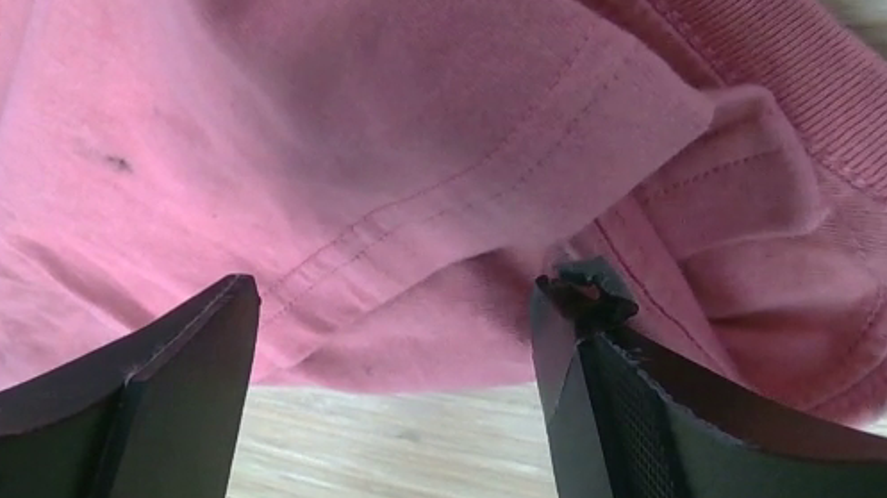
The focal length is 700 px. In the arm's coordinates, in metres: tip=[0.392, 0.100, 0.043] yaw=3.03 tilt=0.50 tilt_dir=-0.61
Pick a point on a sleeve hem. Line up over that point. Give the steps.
Sleeve hem: at (455, 202)
Where the gripper would land: (406, 273)
Error right in the picture ≈ 0.012 m
Error up in the picture ≈ 0.027 m
Picture right, in the arm's axes = (cos(yaw), sin(yaw)) = (cos(3.03), sin(3.03)) = (-0.994, 0.111)
Picture up, in the arm's axes = (-sin(yaw), cos(yaw)) = (-0.111, -0.994)
Move = error right × picture right + error up × picture up = 0.012 × (-0.994, 0.111) + 0.027 × (-0.111, -0.994) = (-0.015, -0.026) m
New position = tip + move = (0.392, 0.100) + (-0.015, -0.026) = (0.377, 0.074) m
Distance to move = √((-0.015)² + (-0.026)²) = 0.030 m
Already lined up (within 0.02 m)? 0.030 ≥ 0.02, so no
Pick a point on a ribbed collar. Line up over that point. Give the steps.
Ribbed collar: at (759, 13)
Where the gripper would land: (406, 273)
Error right in the picture ≈ 0.054 m
Error up in the picture ≈ 0.064 m
Picture right, in the arm's axes = (cos(yaw), sin(yaw)) = (cos(3.03), sin(3.03)) = (-0.994, 0.111)
Picture up, in the arm's axes = (-sin(yaw), cos(yaw)) = (-0.111, -0.994)
Move = error right × picture right + error up × picture up = 0.054 × (-0.994, 0.111) + 0.064 × (-0.111, -0.994) = (-0.061, -0.058) m
New position = tip + move = (0.392, 0.100) + (-0.061, -0.058) = (0.331, 0.042) m
Distance to move = √((-0.061)² + (-0.058)²) = 0.084 m
Already lined up (within 0.02 m)? 0.084 ≥ 0.02, so no
